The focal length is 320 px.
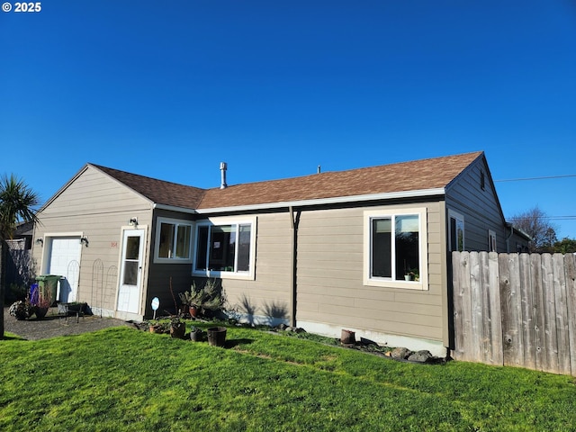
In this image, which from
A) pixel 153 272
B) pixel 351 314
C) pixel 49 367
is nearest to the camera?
pixel 49 367

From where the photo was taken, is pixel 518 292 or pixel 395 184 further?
pixel 395 184

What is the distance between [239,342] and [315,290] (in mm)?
2317

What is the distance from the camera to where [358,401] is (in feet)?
12.8

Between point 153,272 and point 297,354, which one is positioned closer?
point 297,354

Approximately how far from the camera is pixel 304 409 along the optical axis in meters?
3.74

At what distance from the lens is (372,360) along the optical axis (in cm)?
568

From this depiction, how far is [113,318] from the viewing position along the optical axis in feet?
31.7

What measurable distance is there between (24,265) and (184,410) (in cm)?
1401

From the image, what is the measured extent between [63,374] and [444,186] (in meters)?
7.40

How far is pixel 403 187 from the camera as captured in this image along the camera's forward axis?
7.09 metres

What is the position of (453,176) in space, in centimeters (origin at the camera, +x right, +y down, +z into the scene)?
(365, -87, 705)

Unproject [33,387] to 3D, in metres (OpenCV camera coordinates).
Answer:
(-3.53, 2.38, 4.42)

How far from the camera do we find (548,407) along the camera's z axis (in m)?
3.89

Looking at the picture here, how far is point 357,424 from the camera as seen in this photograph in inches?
133

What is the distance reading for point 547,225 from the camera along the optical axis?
112ft

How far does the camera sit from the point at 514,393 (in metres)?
4.31

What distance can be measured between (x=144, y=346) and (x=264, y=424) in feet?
13.1

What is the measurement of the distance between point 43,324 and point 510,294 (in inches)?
444

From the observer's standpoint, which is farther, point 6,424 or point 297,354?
point 297,354

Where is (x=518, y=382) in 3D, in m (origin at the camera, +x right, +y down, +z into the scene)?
(3.47, 2.49, 4.78)

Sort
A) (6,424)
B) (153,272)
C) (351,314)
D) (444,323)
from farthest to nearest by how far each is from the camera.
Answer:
1. (153,272)
2. (351,314)
3. (444,323)
4. (6,424)

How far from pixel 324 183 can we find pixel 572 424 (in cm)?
740
